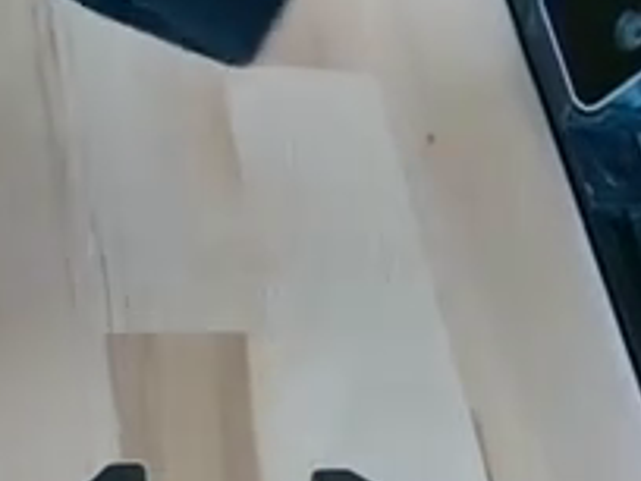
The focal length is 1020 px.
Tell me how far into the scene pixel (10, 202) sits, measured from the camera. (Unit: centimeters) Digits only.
20.6
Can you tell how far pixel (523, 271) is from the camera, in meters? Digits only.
0.268
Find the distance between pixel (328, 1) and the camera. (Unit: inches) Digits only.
11.2
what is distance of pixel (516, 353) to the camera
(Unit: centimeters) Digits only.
25.3
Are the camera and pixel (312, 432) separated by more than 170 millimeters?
Yes
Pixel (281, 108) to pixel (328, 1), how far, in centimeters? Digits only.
4.3
